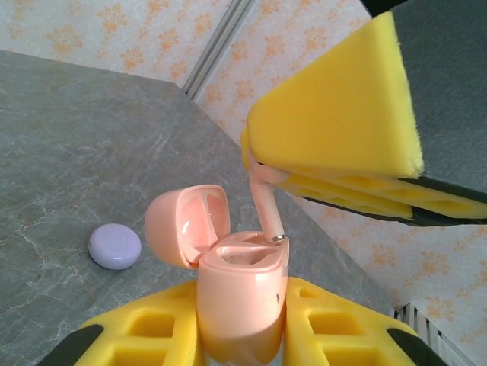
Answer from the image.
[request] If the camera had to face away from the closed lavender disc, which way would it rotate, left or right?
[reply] Right
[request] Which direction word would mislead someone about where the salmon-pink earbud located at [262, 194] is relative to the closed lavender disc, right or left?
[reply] Left
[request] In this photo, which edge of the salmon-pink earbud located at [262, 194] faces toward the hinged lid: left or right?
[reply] Left
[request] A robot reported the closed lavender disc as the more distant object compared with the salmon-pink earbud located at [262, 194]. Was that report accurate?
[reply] Yes
